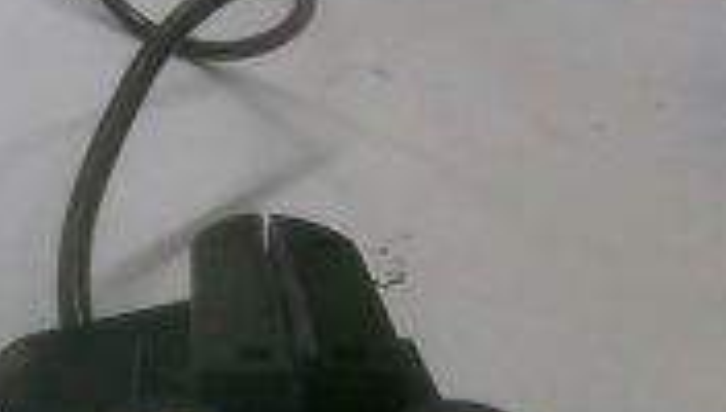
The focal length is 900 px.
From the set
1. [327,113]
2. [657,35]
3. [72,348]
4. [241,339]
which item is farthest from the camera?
[657,35]

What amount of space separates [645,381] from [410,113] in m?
0.13

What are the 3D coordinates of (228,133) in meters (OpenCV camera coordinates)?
(-0.044, -0.024, 0.292)

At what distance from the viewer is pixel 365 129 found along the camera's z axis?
319 mm

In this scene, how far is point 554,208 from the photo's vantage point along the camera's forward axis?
313 mm

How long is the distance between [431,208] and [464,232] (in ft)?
0.04

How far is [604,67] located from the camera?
0.42 m

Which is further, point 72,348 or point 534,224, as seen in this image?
point 534,224

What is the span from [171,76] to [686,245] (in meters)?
0.18

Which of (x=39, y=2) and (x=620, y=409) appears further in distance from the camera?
(x=39, y=2)

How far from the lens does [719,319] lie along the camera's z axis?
28.8 centimetres

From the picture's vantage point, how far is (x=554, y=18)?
1.502 ft

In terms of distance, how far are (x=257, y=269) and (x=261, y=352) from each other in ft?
0.06

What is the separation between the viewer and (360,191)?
28.7 cm

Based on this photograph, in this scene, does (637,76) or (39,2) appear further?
(637,76)

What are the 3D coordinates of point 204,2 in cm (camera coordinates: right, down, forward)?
(-3.9, -5.0, 21.9)

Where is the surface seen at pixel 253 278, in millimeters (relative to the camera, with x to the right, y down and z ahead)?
(-12, 8, 99)

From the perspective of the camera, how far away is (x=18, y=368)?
105mm

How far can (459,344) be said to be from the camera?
0.24 metres

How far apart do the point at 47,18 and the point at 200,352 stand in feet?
0.89

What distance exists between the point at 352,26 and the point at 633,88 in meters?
0.12

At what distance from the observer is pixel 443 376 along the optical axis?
229 millimetres

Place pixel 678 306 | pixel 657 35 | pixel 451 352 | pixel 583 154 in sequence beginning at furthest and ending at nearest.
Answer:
pixel 657 35, pixel 583 154, pixel 678 306, pixel 451 352
